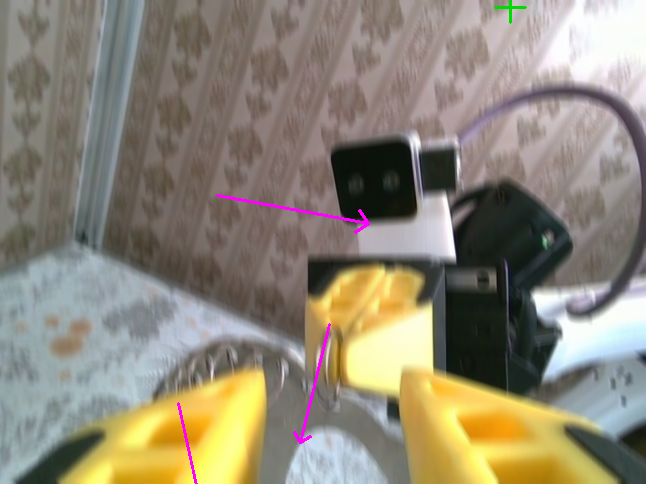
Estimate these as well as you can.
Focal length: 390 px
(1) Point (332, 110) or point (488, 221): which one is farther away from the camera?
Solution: Point (332, 110).
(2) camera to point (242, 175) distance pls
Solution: 0.722 m.
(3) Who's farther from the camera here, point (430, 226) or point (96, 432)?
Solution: Point (430, 226).
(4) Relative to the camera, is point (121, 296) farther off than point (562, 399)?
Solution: Yes.
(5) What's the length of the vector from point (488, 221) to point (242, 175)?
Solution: 0.547 m.
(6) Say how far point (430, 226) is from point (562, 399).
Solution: 0.367 m.
